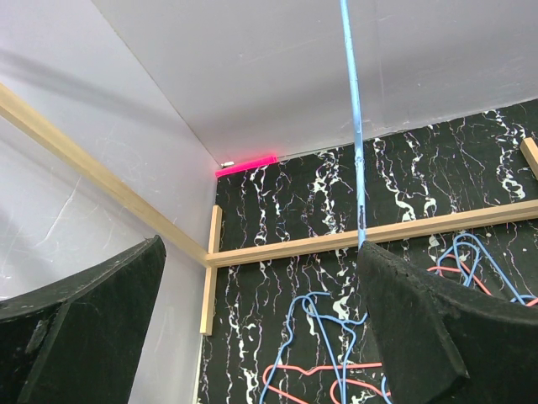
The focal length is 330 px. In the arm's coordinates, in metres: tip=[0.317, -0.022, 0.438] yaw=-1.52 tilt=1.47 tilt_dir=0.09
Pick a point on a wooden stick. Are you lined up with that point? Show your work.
Wooden stick: at (15, 109)
Where the gripper would land if lowered vertically: (361, 369)
Offset right in the picture ≈ -0.265 m
Offset up in the picture ≈ 0.195 m
Picture right, in the arm's axes = (cos(yaw), sin(yaw)) = (cos(-1.52), sin(-1.52)) = (0.051, -0.999)
Picture up, in the arm's axes = (-sin(yaw), cos(yaw)) = (0.999, 0.051)
Move = offset right × picture right + offset up × picture up = -0.265 × (0.051, -0.999) + 0.195 × (0.999, 0.051) = (0.181, 0.275) m
Target = tip + move = (0.317, -0.022) + (0.181, 0.275) = (0.498, 0.253) m
Distance to move = √(0.181² + 0.275²) = 0.329 m
Lined up (within 0.02 m)? 0.329 ≥ 0.02, so no
